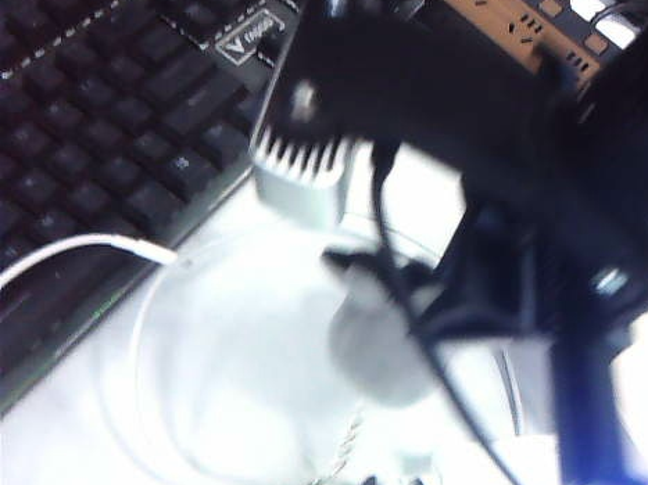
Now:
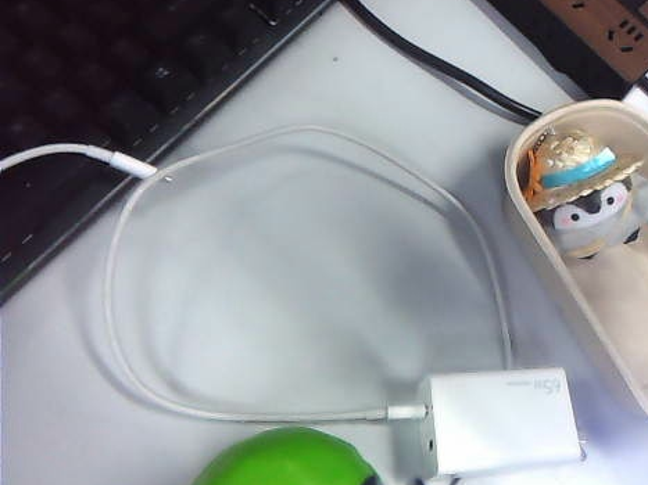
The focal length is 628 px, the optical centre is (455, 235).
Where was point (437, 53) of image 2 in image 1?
hidden
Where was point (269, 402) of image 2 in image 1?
[285, 478]
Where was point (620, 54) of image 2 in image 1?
hidden
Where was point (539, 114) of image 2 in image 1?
hidden
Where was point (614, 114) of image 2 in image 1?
hidden
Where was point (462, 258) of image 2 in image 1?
hidden
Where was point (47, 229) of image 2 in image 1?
[74, 316]
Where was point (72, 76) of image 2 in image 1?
[99, 171]
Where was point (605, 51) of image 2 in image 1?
hidden
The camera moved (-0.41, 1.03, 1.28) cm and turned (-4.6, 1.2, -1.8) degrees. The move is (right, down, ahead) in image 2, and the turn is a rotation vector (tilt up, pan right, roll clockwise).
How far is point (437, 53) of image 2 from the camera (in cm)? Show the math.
Same point in image 1: hidden, so can't triangulate
Depth ≈ 39.7 cm
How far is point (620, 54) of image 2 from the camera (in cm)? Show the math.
Same point in image 1: hidden, so can't triangulate
Depth ≈ 39.9 cm
